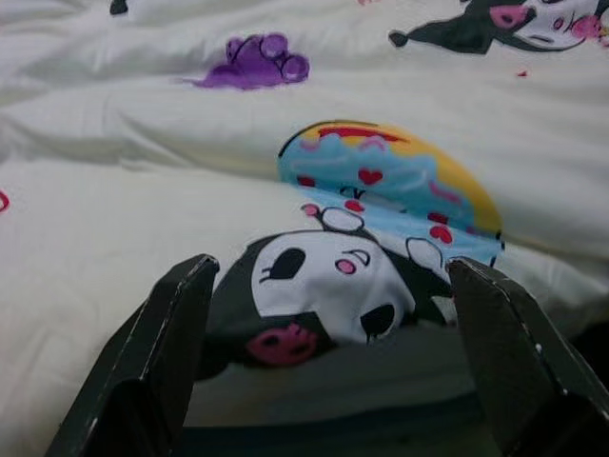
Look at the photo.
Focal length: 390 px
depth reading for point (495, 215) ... 0.24 m
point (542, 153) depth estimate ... 0.25 m
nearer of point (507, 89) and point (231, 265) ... point (231, 265)
